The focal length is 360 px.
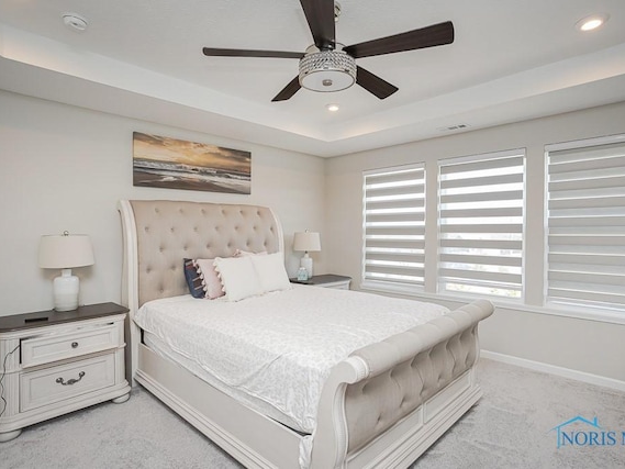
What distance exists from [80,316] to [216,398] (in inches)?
47.8

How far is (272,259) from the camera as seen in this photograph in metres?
3.63

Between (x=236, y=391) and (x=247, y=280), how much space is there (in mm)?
1265

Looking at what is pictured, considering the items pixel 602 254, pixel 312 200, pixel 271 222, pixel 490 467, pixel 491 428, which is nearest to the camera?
pixel 490 467

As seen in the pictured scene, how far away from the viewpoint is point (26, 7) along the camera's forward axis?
2.10 metres

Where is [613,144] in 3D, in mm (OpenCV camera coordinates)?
(2567, -769, 3003)

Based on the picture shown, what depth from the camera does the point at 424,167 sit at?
4193mm

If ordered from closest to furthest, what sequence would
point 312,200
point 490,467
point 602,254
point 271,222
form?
point 490,467
point 602,254
point 271,222
point 312,200

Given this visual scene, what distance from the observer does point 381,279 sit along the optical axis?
4.69 metres

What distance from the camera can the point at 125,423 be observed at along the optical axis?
254 cm

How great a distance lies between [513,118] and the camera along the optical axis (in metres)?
3.34

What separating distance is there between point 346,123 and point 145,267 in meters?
2.63

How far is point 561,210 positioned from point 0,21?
4.45m

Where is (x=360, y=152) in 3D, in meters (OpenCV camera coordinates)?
(0.66, -1.11, 4.85)

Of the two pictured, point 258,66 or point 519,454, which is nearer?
point 519,454

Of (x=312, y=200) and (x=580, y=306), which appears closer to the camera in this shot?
(x=580, y=306)

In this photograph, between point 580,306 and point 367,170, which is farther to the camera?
point 367,170

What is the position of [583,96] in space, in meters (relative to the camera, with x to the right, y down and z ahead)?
(2.15, -1.10, 2.80)

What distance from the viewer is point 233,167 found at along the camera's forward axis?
13.7 feet

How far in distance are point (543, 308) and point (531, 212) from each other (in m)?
0.91

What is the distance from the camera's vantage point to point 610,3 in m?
1.98

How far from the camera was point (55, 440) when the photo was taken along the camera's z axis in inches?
92.3

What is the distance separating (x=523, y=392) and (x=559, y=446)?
0.73 m
